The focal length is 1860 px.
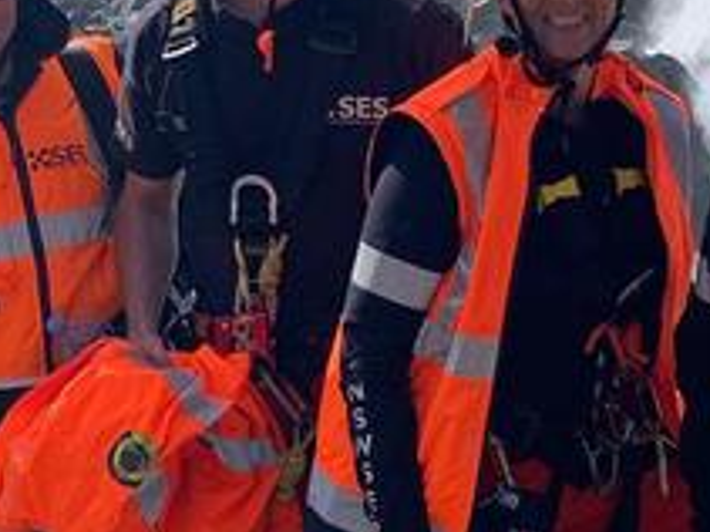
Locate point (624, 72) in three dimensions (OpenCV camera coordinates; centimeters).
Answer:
(66, -47, 449)

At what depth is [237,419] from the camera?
4658 millimetres

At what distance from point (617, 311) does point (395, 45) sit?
2.98 feet

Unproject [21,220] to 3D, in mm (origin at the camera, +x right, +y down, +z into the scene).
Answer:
(-862, -119, 4897)

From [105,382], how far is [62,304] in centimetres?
44

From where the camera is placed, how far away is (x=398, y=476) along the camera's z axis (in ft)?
13.9

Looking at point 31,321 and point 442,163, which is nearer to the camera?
point 442,163

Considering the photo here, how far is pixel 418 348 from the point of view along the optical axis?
4.29 m

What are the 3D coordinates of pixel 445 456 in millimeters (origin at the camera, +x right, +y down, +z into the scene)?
(208, 433, 4237)

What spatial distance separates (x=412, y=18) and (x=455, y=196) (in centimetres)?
74

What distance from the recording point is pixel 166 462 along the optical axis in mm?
4568

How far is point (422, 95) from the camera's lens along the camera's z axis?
4.26 m

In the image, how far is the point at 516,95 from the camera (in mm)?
4233

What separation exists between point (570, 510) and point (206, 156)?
1.27 metres

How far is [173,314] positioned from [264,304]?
12.6 inches

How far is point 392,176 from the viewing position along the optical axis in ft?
13.9

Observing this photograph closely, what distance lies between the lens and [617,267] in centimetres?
436

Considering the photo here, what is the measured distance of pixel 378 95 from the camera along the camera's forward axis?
4.67m

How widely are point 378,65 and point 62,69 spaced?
93 cm
